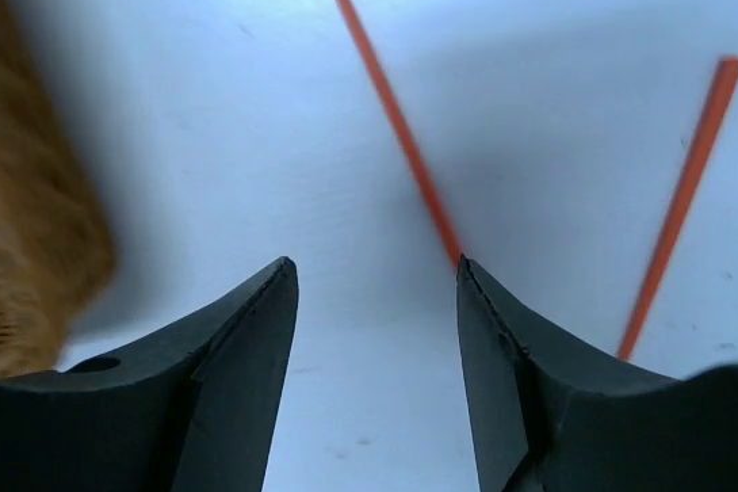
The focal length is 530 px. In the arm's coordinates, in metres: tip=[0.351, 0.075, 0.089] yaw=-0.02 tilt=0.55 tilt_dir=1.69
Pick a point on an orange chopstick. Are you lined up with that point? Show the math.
Orange chopstick: at (730, 67)
Spot straight below the gripper: (398, 187)
Error right in the image ≈ 0.123 m
Error up in the image ≈ 0.051 m
Image right, in the arm's axes = (cos(yaw), sin(yaw)) = (cos(-0.02), sin(-0.02)) = (1.000, -0.020)
Image up, in the arm's axes = (-sin(yaw), cos(yaw)) = (0.020, 1.000)
Move = error right × image right + error up × image up = 0.123 × (1.000, -0.020) + 0.051 × (0.020, 1.000) = (0.124, 0.049) m
Goal = tip + move = (0.351, 0.075) + (0.124, 0.049) = (0.475, 0.124) m
Length of the move = √(0.124² + 0.049²) = 0.133 m
Lined up (within 0.02 m)? 0.133 ≥ 0.02, so no
